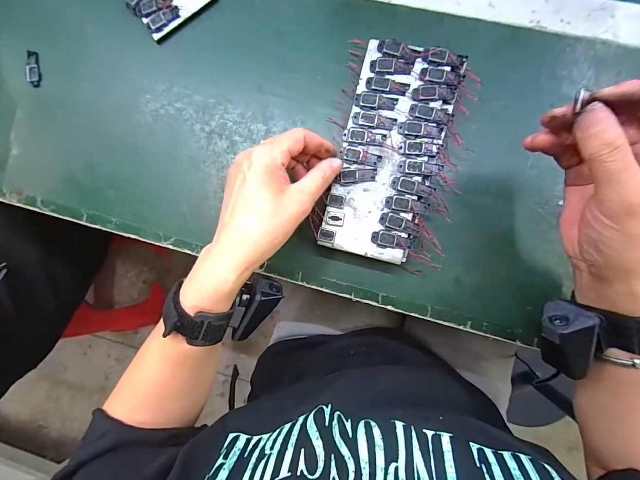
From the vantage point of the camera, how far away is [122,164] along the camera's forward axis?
351 mm

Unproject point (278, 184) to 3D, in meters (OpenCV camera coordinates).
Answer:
(-0.032, -0.043, 0.245)

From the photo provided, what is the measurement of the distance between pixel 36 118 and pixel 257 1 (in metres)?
0.281

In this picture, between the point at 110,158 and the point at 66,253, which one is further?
the point at 66,253

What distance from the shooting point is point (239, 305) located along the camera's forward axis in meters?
0.287

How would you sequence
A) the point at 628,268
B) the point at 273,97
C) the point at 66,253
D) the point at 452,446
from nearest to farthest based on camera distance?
the point at 628,268, the point at 452,446, the point at 273,97, the point at 66,253

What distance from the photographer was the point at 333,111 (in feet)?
1.069

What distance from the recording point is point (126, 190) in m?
0.351

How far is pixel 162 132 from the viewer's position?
0.344 m

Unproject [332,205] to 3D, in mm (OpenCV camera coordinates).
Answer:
(12, -33, 302)

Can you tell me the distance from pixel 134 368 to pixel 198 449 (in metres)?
0.093

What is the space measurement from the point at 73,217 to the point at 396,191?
13.78 inches

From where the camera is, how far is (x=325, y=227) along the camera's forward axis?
0.991 feet

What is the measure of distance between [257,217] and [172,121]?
190 millimetres

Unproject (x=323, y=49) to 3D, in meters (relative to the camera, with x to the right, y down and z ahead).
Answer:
(0.004, -0.197, 0.326)

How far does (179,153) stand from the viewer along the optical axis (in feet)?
1.117

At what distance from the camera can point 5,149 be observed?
1.188ft

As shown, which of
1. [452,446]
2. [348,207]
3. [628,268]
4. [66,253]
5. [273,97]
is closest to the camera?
[628,268]

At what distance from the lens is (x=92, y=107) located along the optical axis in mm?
351

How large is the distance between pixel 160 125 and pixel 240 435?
318 millimetres

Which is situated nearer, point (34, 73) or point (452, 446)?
point (452, 446)

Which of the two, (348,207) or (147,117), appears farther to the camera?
(147,117)

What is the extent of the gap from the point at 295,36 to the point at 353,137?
132 mm
